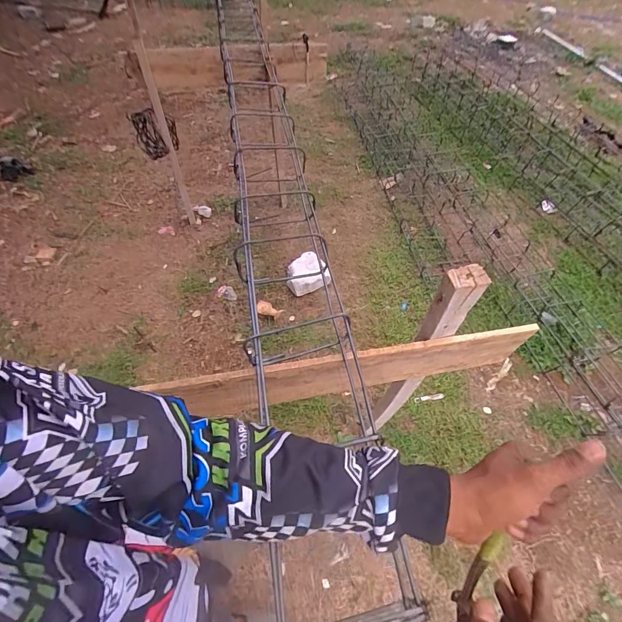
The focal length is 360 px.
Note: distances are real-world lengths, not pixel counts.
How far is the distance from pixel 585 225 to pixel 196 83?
217.6cm

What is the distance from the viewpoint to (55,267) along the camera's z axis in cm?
181.4

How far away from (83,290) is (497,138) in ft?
8.808

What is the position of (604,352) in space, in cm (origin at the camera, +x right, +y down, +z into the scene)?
(117.6, 16.6, 143.9)

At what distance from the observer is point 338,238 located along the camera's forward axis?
6.719 feet

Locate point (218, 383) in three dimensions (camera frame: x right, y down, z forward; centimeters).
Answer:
(-16.8, 13.1, 65.1)

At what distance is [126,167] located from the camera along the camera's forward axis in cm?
231.2

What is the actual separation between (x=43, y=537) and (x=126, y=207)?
2.223m

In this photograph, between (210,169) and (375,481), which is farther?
(210,169)

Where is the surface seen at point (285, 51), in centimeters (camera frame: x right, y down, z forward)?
(-11.1, -113.1, 156.2)

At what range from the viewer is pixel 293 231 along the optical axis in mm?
2043

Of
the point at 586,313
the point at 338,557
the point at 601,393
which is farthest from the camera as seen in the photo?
the point at 586,313

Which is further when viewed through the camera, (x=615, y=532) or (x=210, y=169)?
(x=210, y=169)

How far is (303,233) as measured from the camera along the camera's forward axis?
2073 mm

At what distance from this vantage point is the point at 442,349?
2.309 ft

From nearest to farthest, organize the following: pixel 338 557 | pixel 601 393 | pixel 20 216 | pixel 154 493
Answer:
pixel 154 493 → pixel 338 557 → pixel 601 393 → pixel 20 216

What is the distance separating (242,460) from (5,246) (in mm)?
2242

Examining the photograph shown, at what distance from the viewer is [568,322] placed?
162.2 cm

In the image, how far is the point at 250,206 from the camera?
218.6 centimetres

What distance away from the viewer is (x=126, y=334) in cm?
164.1

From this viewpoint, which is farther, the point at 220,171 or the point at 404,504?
the point at 220,171

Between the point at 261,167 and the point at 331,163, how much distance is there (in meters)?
0.525

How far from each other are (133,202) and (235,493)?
2231 mm
